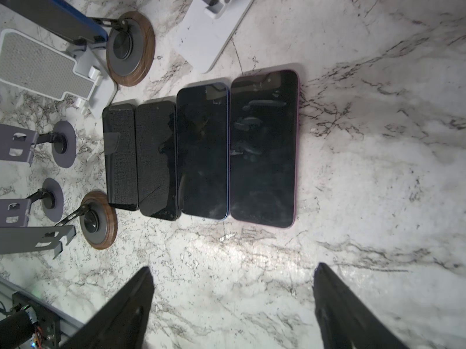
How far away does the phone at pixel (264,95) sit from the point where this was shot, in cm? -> I'd estimate 19.5 cm.
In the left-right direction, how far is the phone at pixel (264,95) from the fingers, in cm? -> My estimate is 4.0 cm right.
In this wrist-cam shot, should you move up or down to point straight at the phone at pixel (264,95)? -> Nudge it up.
